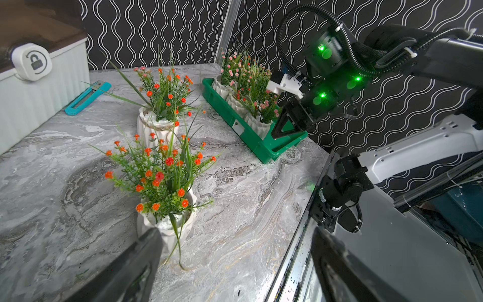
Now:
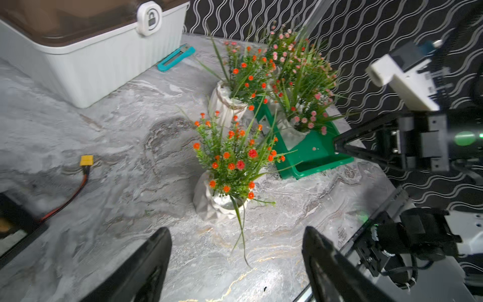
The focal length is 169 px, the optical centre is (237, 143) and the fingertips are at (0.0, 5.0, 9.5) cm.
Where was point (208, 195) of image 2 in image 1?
[147, 224]
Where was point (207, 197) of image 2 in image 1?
[146, 226]
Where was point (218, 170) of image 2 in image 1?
[148, 192]
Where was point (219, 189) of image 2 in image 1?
[150, 211]
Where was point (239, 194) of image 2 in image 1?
[176, 207]
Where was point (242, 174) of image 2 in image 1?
[171, 186]
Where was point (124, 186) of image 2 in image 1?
[39, 259]
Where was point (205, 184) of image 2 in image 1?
[141, 214]
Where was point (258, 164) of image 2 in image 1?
[187, 171]
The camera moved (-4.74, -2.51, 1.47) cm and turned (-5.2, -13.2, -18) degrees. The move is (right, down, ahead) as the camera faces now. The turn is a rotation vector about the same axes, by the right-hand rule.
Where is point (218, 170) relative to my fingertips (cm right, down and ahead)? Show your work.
Same point in image 1: (148, 192)
Lens distortion: small
Corrected for the turn = (148, 192) rotated by (5.2, 13.2, 18) degrees = (186, 151)
Shift in x = 186 − 218 = -32 px
Pixels from centre = 186 − 237 = -51 px
Depth = (focal length × move right − pixels from centre × move ahead) / shift = (169 × (-4.74) − (-51) × 1.47) / (-32) = (-801.06 − (-74.97)) / (-32) = -726.09 / (-32) = 22.7 cm
Right of the camera = (x − centre x) × depth / focal length = (218 − 237) × 22.7 / 169 = -2.6 cm
Down from the camera = (y − centre y) × depth / focal length = (170 − 143) × 22.7 / 169 = 3.6 cm
From the fingertips = (right, down, depth) − fingertips = (-2.6, 3.6, 22.7) − (0.0, 5.0, 9.5) = (-2.6, -1.4, 13.2) cm
Between the fingers? no
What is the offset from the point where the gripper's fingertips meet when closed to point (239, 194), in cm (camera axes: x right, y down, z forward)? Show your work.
Same point in image 1: (176, 207)
Lens distortion: small
Corrected for the turn = (176, 207) rotated by (5.2, 13.2, 18) degrees = (205, 173)
Shift in x = 205 − 239 = -34 px
Pixels from centre = 205 − 237 = -32 px
Depth = (focal length × move right − pixels from centre × move ahead) / shift = (169 × (-4.74) − (-32) × 1.47) / (-34) = (-801.06 − (-47.04)) / (-34) = -754.02 / (-34) = 22.2 cm
Right of the camera ≈ 0.3 cm
Down from the camera ≈ 6.3 cm
From the fingertips = (right, down, depth) − fingertips = (0.3, 6.3, 22.2) − (0.0, 5.0, 9.5) = (0.3, 1.3, 12.7) cm
Between the fingers? no
